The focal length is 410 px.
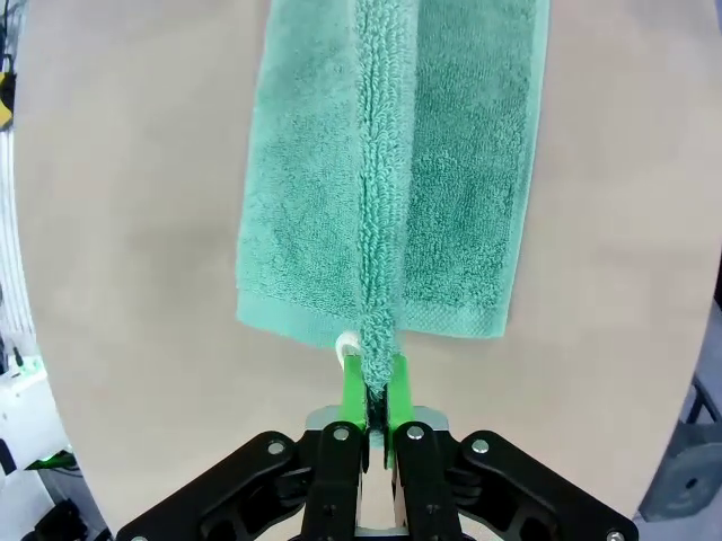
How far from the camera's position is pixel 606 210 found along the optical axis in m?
0.204

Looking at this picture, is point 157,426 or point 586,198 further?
point 157,426

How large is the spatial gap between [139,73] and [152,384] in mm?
248

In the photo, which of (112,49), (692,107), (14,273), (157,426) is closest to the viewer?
(692,107)

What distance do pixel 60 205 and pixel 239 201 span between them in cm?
19.0

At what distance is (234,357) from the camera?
0.280 metres

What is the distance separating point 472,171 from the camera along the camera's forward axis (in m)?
0.214

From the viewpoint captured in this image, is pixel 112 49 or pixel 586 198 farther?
pixel 112 49

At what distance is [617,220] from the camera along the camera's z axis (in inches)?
8.04

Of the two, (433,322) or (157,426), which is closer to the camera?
(433,322)

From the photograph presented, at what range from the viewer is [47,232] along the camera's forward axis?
296mm

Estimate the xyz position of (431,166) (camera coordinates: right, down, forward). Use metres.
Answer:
(0.038, -0.062, 0.217)

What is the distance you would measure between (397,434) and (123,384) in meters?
0.315

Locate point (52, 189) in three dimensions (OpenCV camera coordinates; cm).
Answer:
(-27.5, -8.0, 28.3)

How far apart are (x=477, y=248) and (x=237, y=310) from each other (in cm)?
16.1

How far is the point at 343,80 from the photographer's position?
213 mm

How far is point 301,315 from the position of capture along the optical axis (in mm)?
257

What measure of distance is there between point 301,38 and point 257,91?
42 millimetres

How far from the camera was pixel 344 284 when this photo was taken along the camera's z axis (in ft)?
0.801

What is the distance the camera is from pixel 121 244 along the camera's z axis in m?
0.278

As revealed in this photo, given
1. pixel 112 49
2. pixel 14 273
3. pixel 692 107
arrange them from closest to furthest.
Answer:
pixel 692 107
pixel 112 49
pixel 14 273

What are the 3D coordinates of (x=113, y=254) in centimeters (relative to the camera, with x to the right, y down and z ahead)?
(-19.7, -2.0, 28.2)

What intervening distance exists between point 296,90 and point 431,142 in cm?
8.5
